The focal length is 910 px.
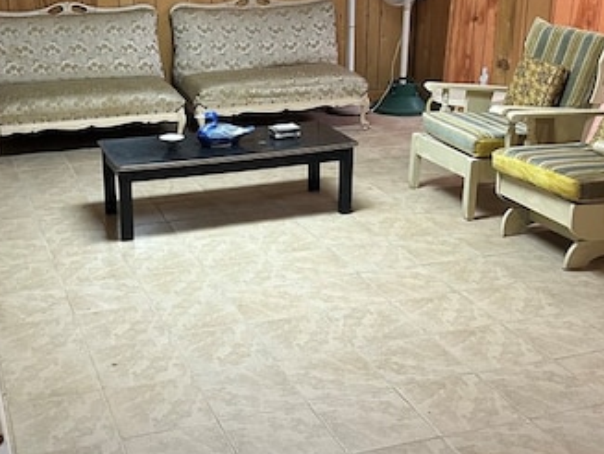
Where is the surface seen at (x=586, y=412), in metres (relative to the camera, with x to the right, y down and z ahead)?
(0.87, 0.57, 2.90)

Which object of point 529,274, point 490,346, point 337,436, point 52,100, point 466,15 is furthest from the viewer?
point 466,15

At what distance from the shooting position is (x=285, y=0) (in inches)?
255

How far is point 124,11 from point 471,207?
280 centimetres

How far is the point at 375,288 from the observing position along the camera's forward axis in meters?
3.76

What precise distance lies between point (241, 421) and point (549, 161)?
197 centimetres

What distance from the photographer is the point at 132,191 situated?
4.53 metres

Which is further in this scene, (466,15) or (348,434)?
(466,15)

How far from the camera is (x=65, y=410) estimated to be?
284 centimetres

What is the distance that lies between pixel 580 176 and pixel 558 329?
0.75m

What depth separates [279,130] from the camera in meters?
4.62

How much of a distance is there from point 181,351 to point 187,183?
78.7 inches

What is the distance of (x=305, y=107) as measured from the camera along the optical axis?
6019 millimetres

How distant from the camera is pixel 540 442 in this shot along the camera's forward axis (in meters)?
2.74

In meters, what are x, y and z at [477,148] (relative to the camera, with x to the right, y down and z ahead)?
(0.85, -0.38, 4.49)

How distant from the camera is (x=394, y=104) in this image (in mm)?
6664

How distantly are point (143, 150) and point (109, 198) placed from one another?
36cm

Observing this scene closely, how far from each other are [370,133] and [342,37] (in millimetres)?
1041

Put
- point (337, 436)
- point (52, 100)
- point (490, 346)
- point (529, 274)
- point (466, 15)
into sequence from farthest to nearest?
1. point (466, 15)
2. point (52, 100)
3. point (529, 274)
4. point (490, 346)
5. point (337, 436)

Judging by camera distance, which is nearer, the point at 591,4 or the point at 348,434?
the point at 348,434

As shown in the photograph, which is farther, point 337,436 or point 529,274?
point 529,274

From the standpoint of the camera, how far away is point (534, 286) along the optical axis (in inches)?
150

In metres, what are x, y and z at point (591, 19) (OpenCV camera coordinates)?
(2.26, -1.63, 7.28)
